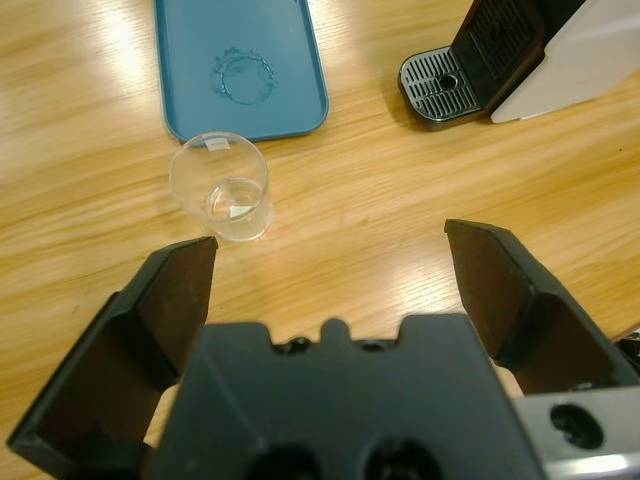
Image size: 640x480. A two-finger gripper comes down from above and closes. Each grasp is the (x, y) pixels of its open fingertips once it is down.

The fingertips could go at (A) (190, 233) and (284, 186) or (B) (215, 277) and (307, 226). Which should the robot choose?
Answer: A

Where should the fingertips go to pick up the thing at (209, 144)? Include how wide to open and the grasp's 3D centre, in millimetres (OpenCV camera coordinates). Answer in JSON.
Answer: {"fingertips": [[175, 210], [273, 164]], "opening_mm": 90, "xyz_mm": [-86, -62, 252]}

